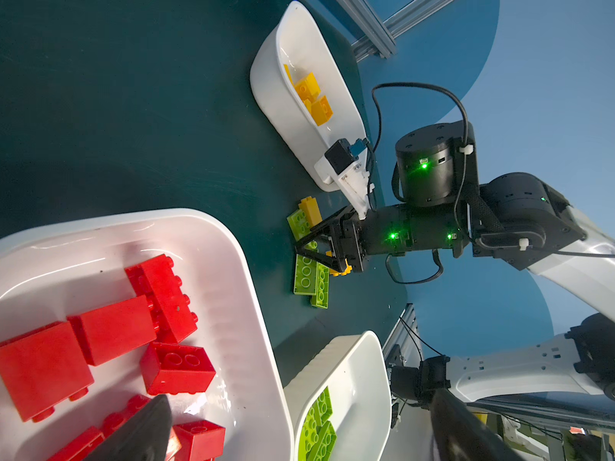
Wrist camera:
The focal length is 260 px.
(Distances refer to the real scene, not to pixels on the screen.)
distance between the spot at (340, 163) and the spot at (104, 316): 10.3in.
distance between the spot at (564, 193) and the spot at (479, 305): 12.6in.
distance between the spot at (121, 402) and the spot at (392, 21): 34.2in.
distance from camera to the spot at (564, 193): 24.0in.
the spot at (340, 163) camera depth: 12.4in.
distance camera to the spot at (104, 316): 6.2in.
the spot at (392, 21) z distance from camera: 27.3in.
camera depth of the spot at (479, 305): 28.6in.
